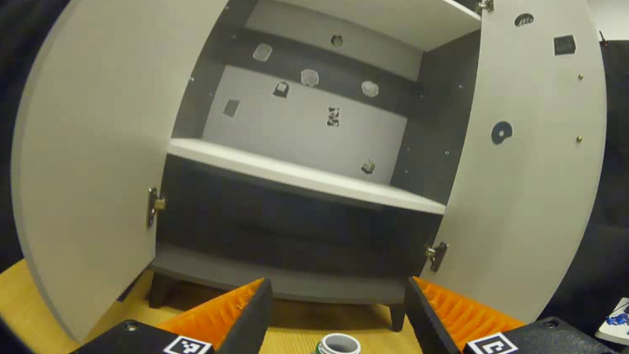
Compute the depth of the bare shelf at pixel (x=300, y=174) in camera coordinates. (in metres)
About 0.396 m.
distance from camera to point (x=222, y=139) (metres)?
It's about 0.596 m away.
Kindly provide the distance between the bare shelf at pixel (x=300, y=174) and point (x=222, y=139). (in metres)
It comes to 0.294 m.
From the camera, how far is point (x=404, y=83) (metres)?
The depth is 0.654 m.
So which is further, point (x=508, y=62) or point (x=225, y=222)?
Point (x=225, y=222) is further.
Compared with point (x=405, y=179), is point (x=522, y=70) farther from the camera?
No.
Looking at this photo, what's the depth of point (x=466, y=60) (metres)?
Approximately 0.463 m.
